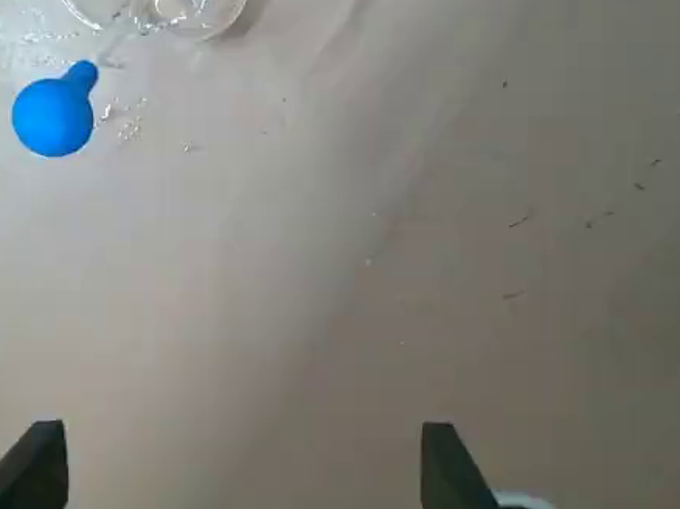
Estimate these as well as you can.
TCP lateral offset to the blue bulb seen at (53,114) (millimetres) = 89 left
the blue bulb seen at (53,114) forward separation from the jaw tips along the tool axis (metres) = 0.11
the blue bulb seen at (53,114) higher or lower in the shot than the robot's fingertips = higher
